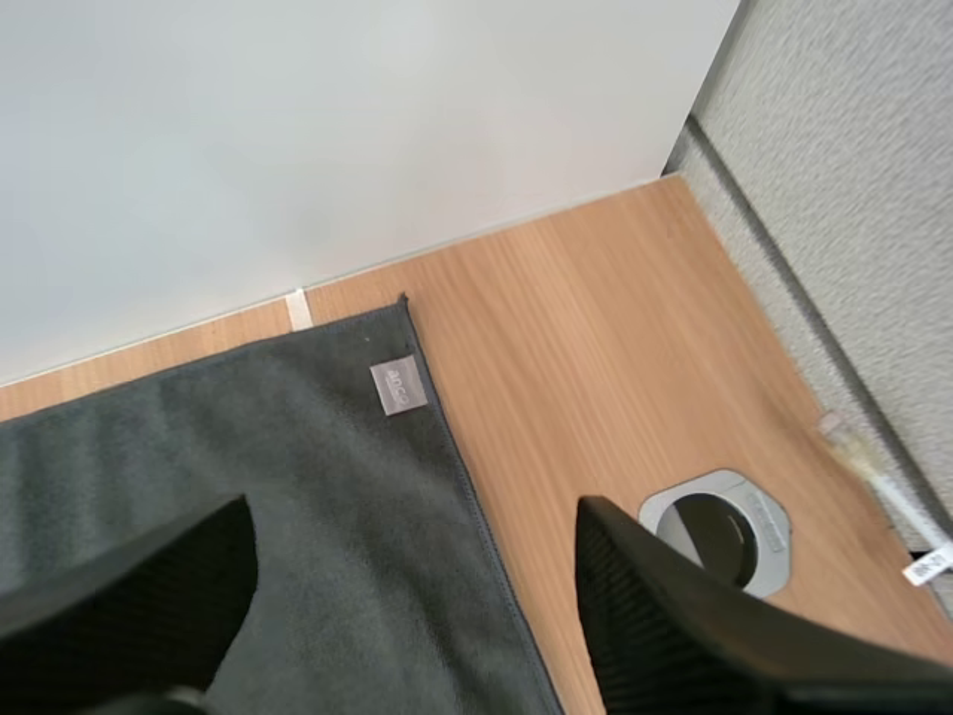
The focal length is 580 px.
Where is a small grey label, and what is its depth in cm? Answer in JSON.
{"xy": [395, 388], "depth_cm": 33.2}
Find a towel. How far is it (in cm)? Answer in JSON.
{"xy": [297, 477], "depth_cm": 31.5}
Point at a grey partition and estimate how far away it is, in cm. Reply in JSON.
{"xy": [849, 192], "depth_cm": 27.9}
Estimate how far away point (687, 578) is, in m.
0.078
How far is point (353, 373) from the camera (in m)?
0.335
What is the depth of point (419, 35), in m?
0.220
